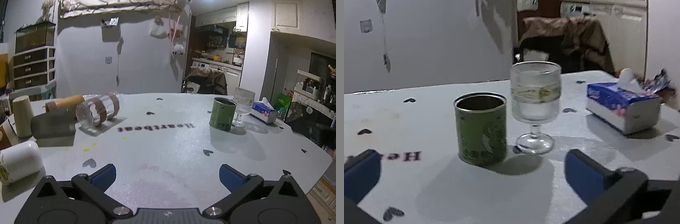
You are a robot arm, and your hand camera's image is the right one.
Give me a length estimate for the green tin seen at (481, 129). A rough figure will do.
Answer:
~11 centimeters
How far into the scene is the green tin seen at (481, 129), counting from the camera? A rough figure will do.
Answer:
~40 centimeters
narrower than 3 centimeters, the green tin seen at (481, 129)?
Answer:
no
